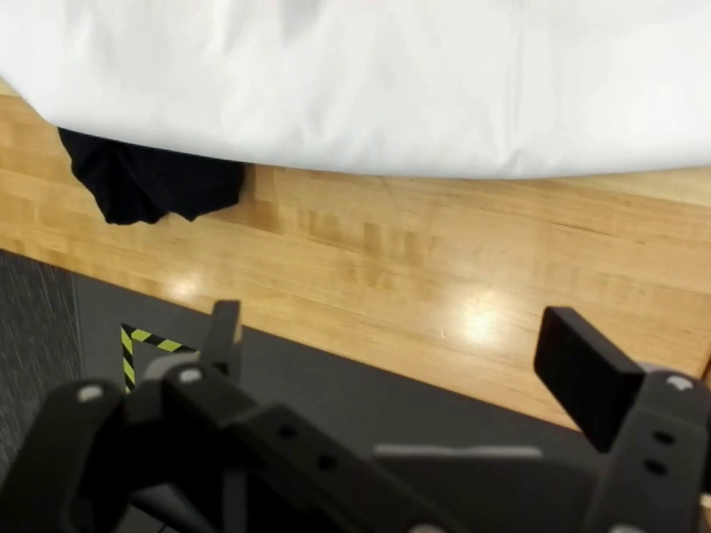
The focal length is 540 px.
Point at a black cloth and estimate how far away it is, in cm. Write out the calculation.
Pixel: (146, 182)
Opposite edges: (73, 173), (234, 204)
Size in the image = sqrt((234 - 73)^2 + (204 - 173)^2) = 164 px
Real size: about 13.4 cm
Depth = focal length * real size / size in the image = 540 * 13.4 / 164 = 44.1 cm
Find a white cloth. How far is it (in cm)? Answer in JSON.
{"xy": [412, 87], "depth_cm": 33.3}
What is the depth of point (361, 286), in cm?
43.2
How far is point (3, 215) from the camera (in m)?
0.592
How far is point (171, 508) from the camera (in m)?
2.061
